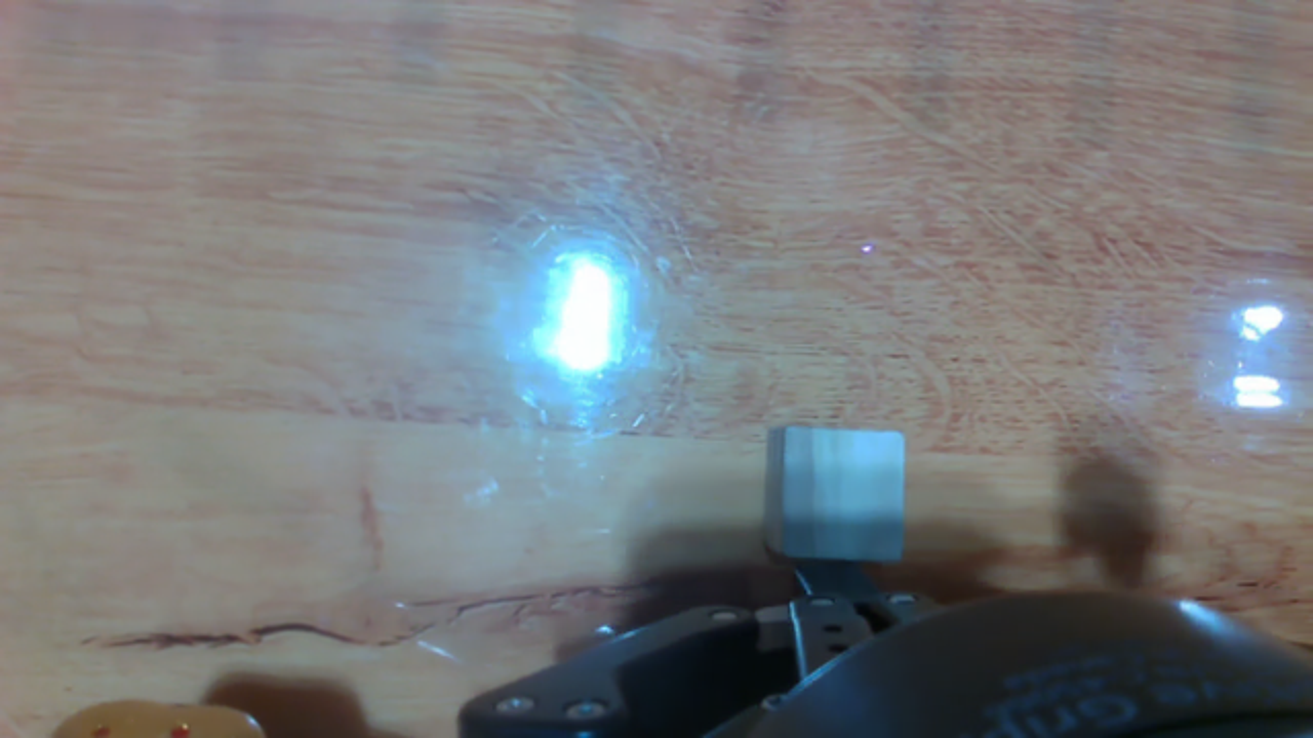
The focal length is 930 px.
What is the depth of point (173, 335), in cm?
23.4
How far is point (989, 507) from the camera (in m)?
0.243
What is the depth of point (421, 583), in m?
0.234
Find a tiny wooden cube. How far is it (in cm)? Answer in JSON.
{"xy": [831, 468], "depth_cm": 21.8}
